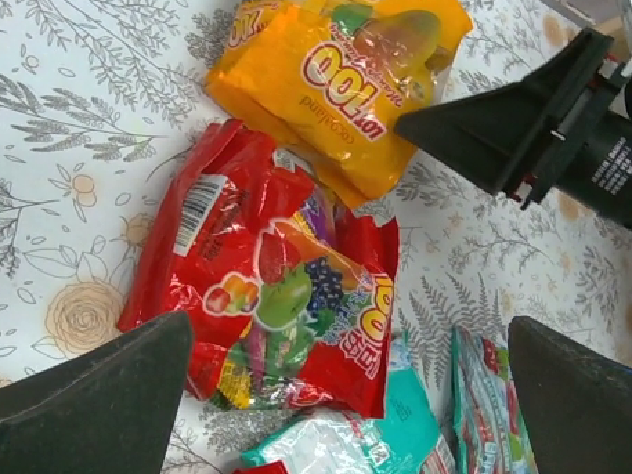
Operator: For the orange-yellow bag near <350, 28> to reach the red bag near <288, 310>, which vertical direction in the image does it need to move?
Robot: down
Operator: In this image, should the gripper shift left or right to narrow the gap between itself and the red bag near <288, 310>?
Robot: left
